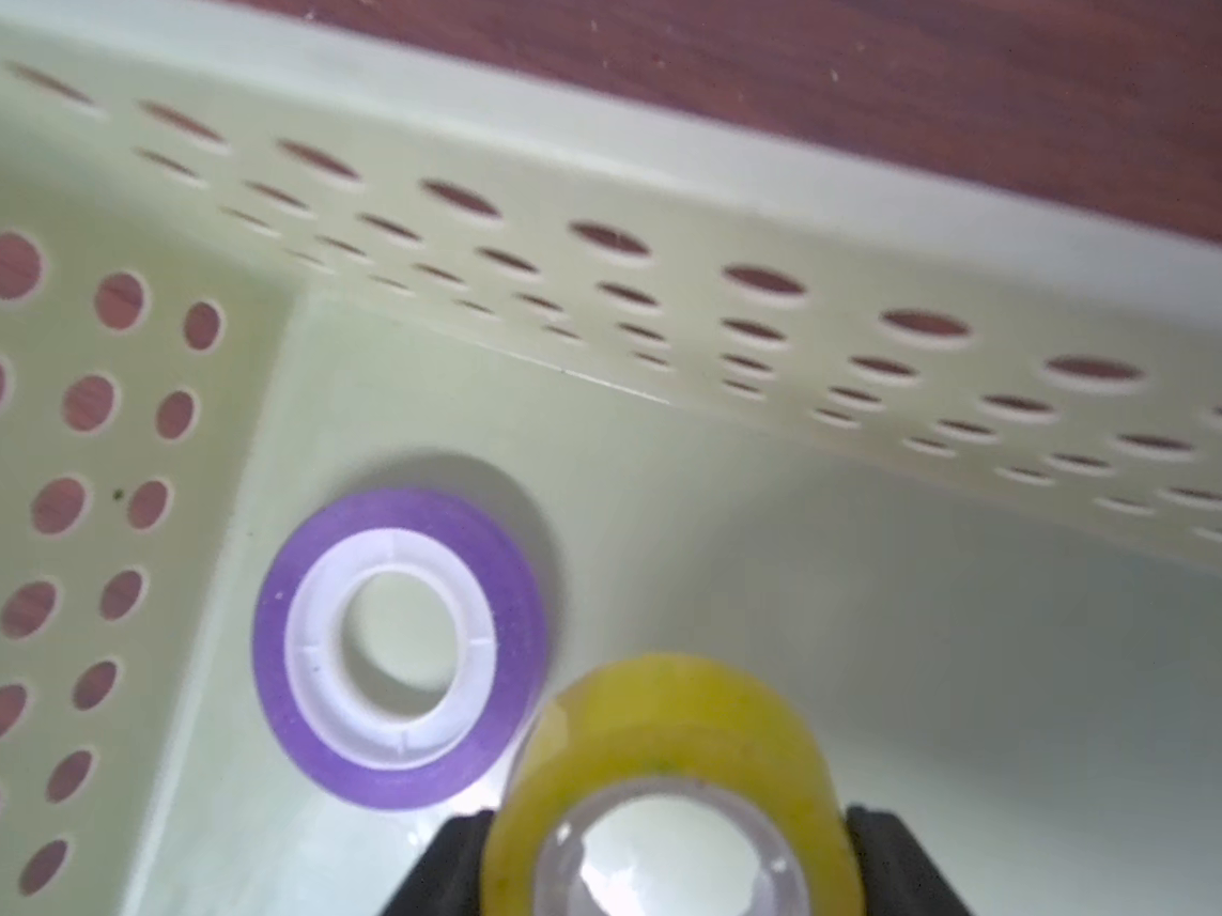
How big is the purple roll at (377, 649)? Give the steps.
True size: about 5.6 cm
Opposite edges: (254, 655), (547, 642)
Size in pixels = sqrt((547 - 254)^2 + (655 - 642)^2) = 293 px
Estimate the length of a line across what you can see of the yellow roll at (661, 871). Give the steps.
True size: about 4.2 cm
Opposite edges: (483, 871), (857, 871)
Size in pixels = 857 - 483 = 374 px
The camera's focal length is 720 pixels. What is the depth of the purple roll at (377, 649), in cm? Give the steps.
Depth = focal length * true size / size in pixels = 720 * 5.6 / 293 = 13.8 cm
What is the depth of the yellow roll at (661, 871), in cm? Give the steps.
Depth = focal length * true size / size in pixels = 720 * 4.2 / 374 = 8.1 cm
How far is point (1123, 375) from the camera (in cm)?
7.4
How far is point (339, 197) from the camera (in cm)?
9.1
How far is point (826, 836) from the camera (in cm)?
7.9
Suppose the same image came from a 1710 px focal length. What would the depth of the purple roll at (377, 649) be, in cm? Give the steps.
Depth = focal length * true size / size in pixels = 1710 * 5.6 / 293 = 32.7 cm
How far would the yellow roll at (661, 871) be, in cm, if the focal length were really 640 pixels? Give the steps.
Depth = focal length * true size / size in pixels = 640 * 4.2 / 374 = 7.2 cm
